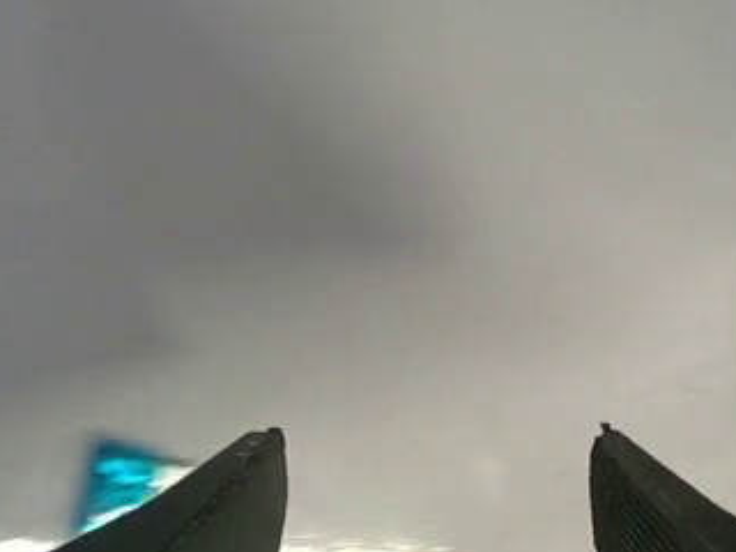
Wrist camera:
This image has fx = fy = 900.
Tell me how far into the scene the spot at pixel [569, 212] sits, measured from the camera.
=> 19.8 centimetres
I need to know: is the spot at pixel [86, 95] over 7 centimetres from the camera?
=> Yes
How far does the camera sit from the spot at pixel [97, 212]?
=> 16.1 centimetres
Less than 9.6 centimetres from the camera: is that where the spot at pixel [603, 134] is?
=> No
